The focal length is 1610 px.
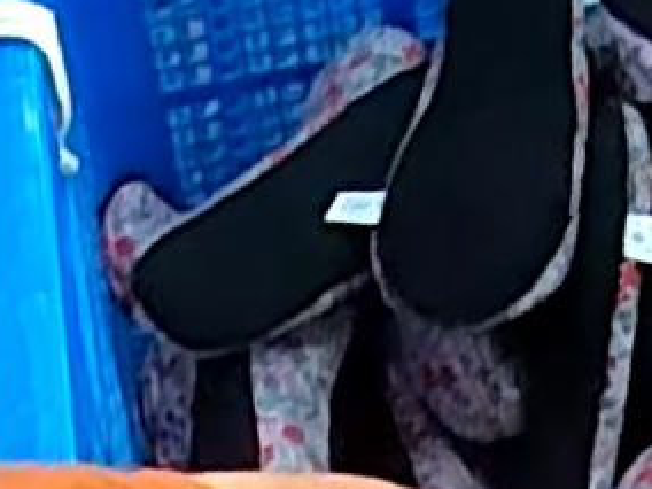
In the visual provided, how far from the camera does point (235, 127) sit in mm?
975

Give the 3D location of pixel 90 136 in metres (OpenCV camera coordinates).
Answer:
(-0.137, -0.064, 0.961)

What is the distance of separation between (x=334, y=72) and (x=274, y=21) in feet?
0.193

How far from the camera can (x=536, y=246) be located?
0.745 meters

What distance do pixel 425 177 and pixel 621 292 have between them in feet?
0.419

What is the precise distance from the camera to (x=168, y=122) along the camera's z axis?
964 mm

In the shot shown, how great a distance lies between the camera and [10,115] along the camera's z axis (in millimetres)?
582

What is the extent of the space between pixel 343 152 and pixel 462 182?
0.062 m

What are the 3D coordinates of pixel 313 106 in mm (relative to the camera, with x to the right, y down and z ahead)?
(-7, -77, 906)

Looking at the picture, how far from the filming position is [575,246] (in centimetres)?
73.7

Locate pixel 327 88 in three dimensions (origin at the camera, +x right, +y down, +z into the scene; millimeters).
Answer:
(1, -88, 905)

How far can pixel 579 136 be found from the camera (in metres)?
0.774

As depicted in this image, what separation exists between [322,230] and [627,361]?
161mm

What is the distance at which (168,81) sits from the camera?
954 mm

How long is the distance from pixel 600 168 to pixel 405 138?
0.334 feet

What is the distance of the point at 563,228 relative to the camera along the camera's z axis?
745 millimetres

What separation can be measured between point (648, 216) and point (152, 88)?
347 millimetres

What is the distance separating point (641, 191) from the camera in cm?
75.2
